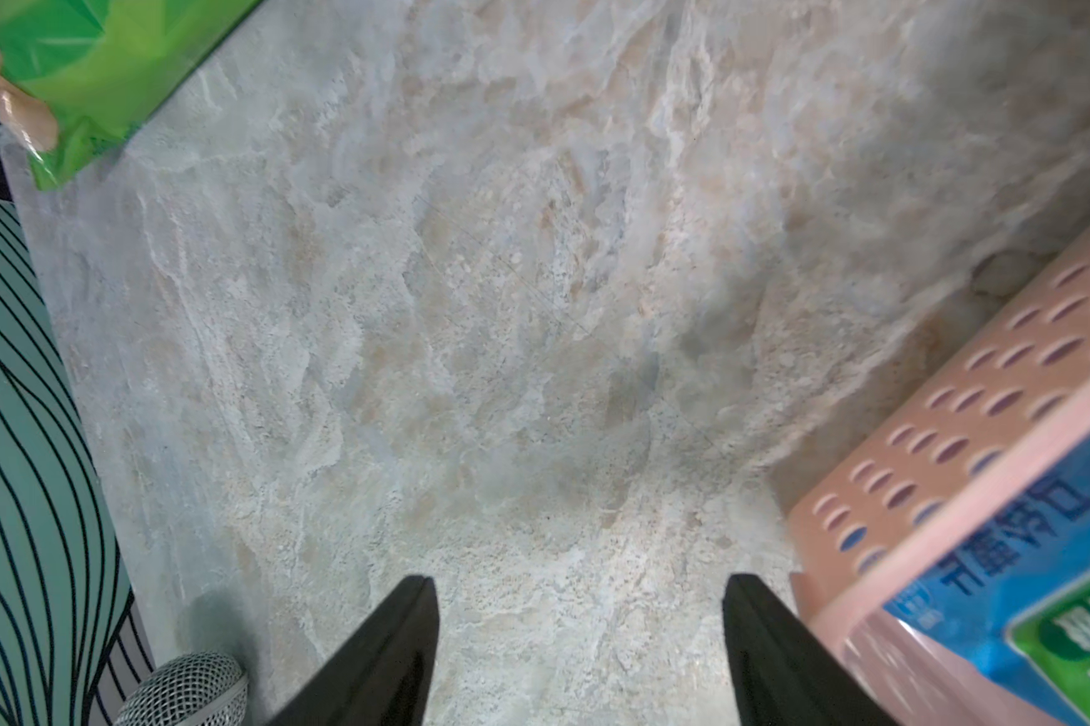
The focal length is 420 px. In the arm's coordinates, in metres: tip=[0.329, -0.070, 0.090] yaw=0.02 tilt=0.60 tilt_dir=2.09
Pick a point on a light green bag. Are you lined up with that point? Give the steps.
Light green bag: pixel (101, 42)
Going straight down, the gripper lands at: (641, 498)
Offset right in the picture ~ -0.252 m
Offset up in the picture ~ 0.200 m
Picture right, in the arm's axes = (cos(yaw), sin(yaw)) = (cos(0.02), sin(0.02)) = (1.000, 0.020)
Picture up, in the arm's axes = (-sin(yaw), cos(yaw)) = (-0.020, 1.000)
Move = offset right * picture right + offset up * picture up = -0.252 * (1.000, 0.020) + 0.200 * (-0.020, 1.000) = (-0.256, 0.195) m
New position = tip + move = (0.329, -0.070) + (-0.256, 0.195) = (0.073, 0.125) m
Distance to move = sqrt((-0.256)**2 + 0.195**2) = 0.322 m
Lined up (within 0.02 m)? 0.322 >= 0.02, so no
